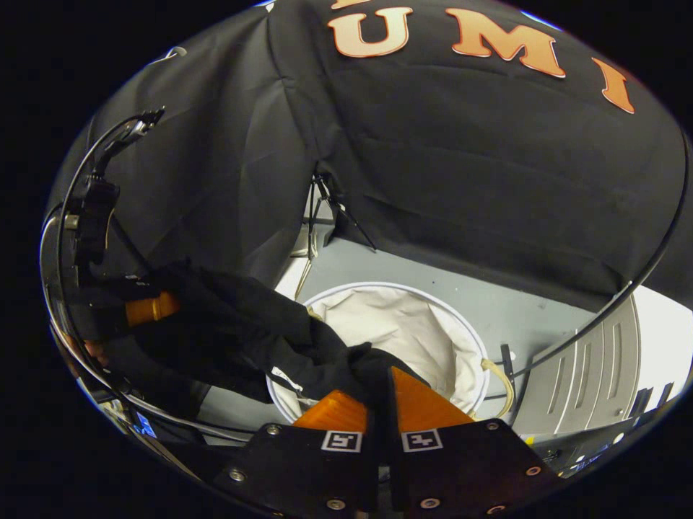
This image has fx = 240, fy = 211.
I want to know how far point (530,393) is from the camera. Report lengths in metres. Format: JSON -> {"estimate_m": 0.496}
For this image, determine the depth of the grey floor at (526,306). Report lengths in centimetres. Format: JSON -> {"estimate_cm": 75.4}
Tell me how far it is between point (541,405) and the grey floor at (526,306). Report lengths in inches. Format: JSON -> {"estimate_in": 20.2}
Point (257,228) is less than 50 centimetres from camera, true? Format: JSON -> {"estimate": false}
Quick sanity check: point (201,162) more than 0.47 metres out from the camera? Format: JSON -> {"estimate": true}
